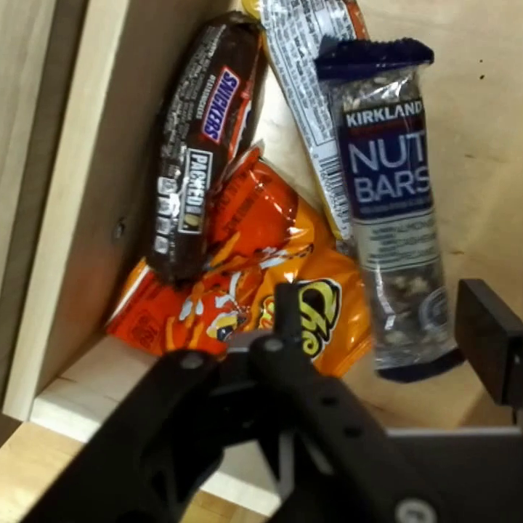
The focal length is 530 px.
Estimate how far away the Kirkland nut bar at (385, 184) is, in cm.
21.4
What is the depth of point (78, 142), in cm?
17.7
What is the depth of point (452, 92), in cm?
23.6
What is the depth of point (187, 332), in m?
0.251
